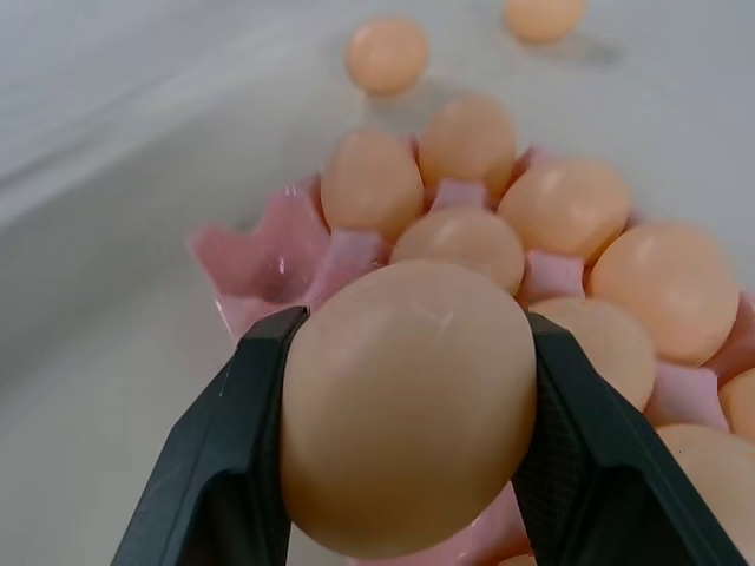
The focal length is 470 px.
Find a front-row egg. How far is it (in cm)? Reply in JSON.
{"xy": [407, 421], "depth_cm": 6.3}
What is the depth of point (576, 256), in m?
0.147
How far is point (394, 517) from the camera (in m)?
0.064
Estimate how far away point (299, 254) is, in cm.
17.4
